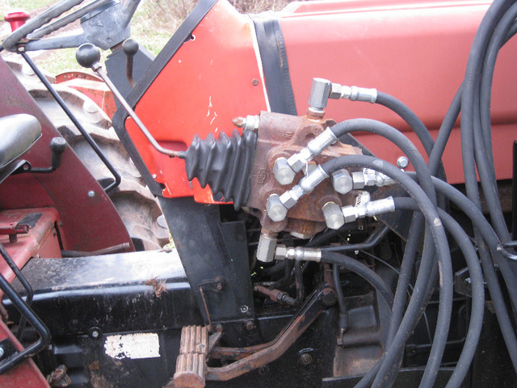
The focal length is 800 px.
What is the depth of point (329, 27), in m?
1.688
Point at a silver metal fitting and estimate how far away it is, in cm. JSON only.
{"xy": [368, 209], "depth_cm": 149.0}
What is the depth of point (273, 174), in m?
1.512
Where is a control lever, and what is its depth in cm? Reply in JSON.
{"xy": [94, 64], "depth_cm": 155.9}
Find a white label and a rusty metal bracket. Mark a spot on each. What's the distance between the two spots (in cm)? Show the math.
White label: pixel (132, 346), depth ≈ 183.1 cm
Rusty metal bracket: pixel (269, 348), depth ≈ 176.3 cm
Gap across the image ≈ 31.3 cm
Depth gap = 183.1 − 176.3 = 6.8 cm
Total distance = √(gap across the image² + depth gap²) = √(31.3² + 6.8²) = 32.0 cm
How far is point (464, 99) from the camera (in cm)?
149.4
